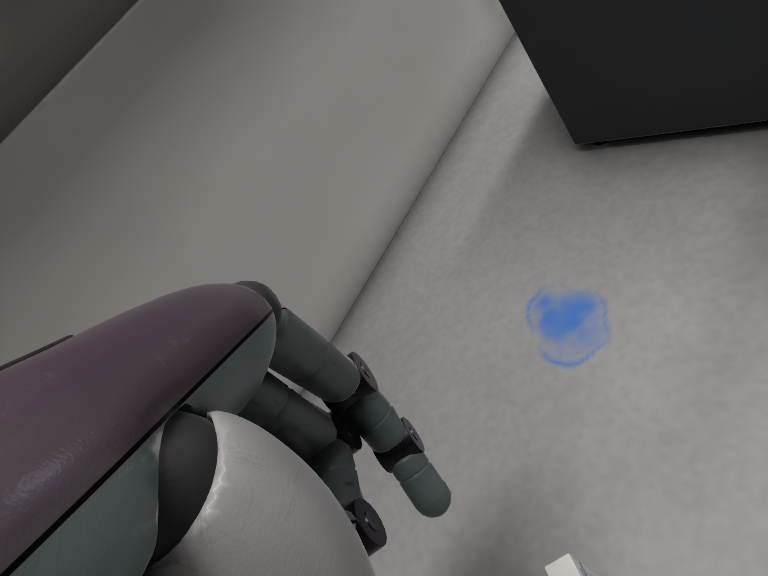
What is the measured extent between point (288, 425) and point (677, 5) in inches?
13.13

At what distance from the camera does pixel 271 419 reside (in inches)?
6.04

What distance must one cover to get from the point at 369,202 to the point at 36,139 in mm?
282

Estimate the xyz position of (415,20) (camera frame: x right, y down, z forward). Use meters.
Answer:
(0.033, -0.278, 0.550)

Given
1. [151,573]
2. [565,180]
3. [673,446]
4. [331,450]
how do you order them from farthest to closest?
[565,180] > [673,446] > [331,450] > [151,573]

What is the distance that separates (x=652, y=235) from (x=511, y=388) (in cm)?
14.3

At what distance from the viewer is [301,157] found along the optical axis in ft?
1.559

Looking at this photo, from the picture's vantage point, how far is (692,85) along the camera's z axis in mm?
355

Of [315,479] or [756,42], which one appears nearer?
[315,479]

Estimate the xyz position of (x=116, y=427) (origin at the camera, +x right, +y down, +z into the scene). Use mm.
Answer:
(-35, 18, 69)

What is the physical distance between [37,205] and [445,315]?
305 mm

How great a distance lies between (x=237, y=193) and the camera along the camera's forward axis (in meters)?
0.439

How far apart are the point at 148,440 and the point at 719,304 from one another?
328 millimetres

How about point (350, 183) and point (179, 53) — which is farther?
point (350, 183)

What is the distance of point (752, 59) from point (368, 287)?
34.9 centimetres

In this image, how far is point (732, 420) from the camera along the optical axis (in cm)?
26.9

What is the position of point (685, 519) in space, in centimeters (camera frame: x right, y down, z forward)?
(14.7, 11.3, 25.7)

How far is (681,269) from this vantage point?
33.6 cm

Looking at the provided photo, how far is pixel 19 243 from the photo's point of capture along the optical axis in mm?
344

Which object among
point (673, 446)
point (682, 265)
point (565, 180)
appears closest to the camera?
point (673, 446)

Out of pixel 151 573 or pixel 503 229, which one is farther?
pixel 503 229

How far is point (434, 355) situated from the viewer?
0.423 m

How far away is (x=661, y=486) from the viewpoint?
272 mm
